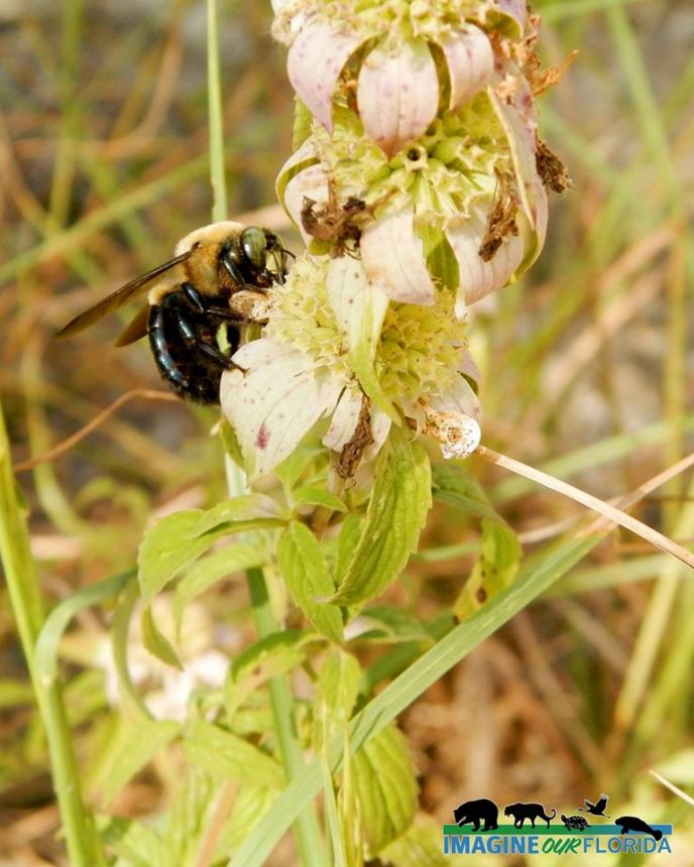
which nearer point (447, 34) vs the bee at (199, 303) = Point (447, 34)
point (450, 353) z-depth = 19.8 cm
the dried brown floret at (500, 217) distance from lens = 18.1 cm
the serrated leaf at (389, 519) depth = 19.2 cm
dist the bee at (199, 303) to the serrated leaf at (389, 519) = 5.6 cm
